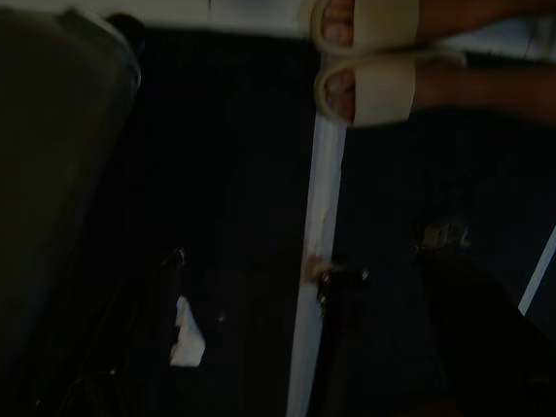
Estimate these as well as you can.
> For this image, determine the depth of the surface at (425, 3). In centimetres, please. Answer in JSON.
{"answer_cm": 51.0}
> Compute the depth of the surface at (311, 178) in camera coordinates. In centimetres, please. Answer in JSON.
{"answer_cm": 59.3}
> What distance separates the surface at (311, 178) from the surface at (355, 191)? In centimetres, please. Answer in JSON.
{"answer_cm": 7.5}
